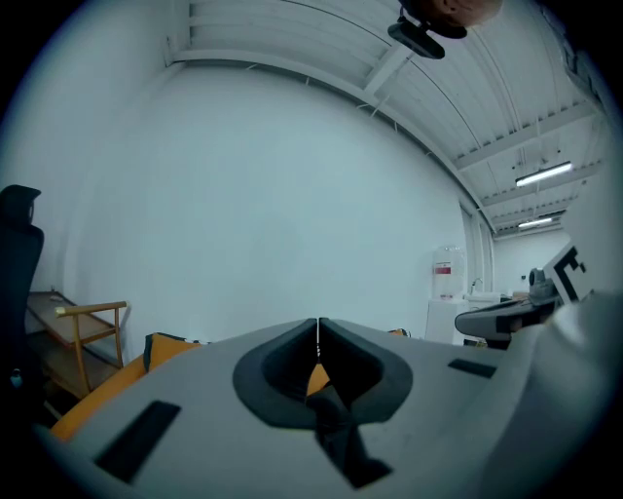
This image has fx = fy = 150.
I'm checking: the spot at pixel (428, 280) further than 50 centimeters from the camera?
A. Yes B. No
A

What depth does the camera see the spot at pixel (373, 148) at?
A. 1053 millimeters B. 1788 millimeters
A

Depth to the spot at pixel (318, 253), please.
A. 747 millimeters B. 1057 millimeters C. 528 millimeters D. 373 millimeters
A

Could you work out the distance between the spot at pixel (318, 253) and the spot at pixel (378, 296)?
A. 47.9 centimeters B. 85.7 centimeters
A

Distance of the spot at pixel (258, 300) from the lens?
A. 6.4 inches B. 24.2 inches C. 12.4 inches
B

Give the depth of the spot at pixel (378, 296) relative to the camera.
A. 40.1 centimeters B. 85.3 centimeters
B

